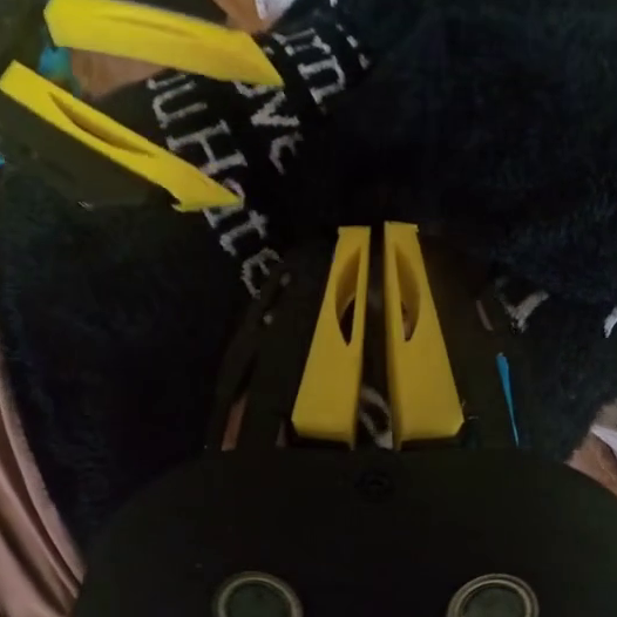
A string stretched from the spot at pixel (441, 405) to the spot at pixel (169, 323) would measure 7.9 in.
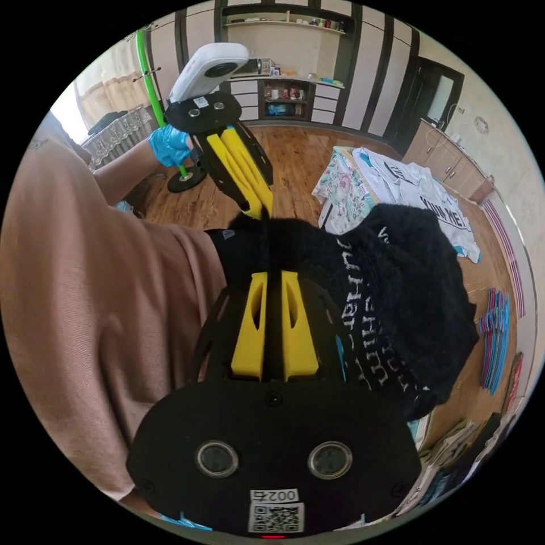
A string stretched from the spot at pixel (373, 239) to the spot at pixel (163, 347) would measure 16.1 in.
